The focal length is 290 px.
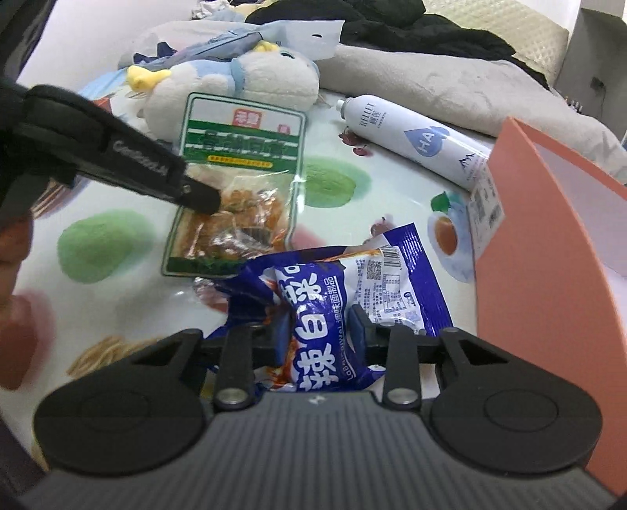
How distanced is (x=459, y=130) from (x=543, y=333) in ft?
1.390

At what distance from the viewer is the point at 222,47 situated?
298mm

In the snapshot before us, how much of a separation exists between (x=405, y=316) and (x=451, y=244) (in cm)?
13.9

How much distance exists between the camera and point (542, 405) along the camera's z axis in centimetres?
4.2

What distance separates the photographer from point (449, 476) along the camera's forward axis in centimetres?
3.2

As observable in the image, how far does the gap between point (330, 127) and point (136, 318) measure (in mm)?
328

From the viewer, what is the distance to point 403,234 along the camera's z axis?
16.7 cm

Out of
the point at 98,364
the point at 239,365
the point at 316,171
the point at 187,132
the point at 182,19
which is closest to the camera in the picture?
the point at 239,365

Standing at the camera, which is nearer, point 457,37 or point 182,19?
point 457,37

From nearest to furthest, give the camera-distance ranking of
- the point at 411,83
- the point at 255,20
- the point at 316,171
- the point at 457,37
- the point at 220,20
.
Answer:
1. the point at 316,171
2. the point at 411,83
3. the point at 457,37
4. the point at 255,20
5. the point at 220,20

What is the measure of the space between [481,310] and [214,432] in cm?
21.4

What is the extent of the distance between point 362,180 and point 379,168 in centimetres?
3.7

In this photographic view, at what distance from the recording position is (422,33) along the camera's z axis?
53.1cm

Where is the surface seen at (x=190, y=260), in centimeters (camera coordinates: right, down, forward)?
(-8.5, 1.2, 18.1)

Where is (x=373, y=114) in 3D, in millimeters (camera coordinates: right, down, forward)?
(67, -156, 326)

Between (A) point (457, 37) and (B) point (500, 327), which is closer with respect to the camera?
(B) point (500, 327)

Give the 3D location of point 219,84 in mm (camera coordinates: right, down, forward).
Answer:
(-102, -164, 258)

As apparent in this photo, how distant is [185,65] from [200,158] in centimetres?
17.4

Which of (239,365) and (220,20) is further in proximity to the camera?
(220,20)

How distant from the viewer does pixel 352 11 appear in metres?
0.519

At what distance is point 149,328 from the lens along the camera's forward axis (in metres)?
0.164

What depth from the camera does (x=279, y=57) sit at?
29.7cm

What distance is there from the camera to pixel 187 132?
18.2 centimetres
